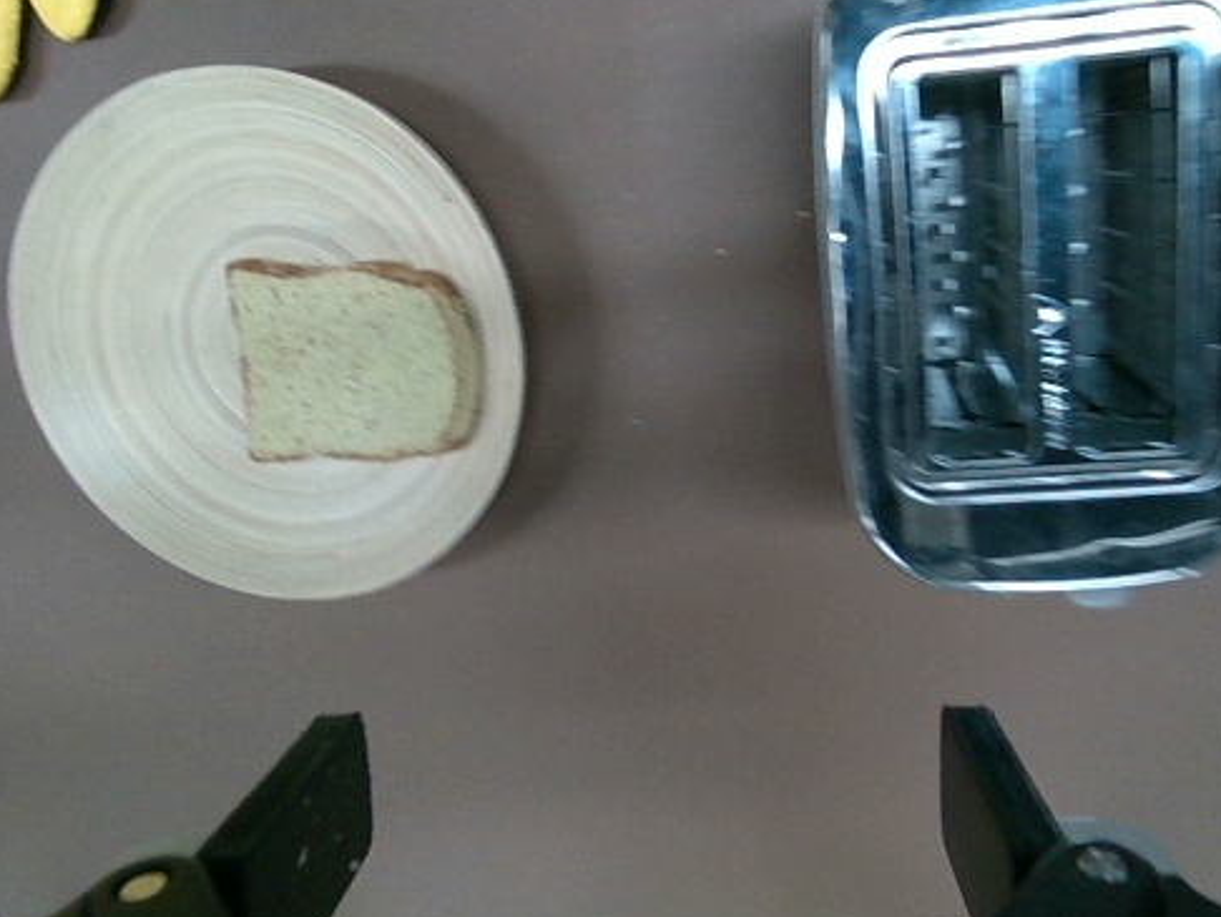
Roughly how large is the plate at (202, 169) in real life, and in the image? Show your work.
Physical size ≈ 30.4 cm
Opposite edges: (266, 69), (266, 594)
Size in the image = 594 - 69 = 525 px
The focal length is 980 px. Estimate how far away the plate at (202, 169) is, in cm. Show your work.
Distance from the camera = focal length · physical size / size in the image = 980 · 30.4 / 525 = 56.7 cm
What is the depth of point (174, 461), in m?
0.58
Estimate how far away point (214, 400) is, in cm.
57.6
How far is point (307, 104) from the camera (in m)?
0.50
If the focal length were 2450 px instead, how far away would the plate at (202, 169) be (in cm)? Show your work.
Distance from the camera = focal length · physical size / size in the image = 2450 · 30.4 / 525 = 141.9 cm
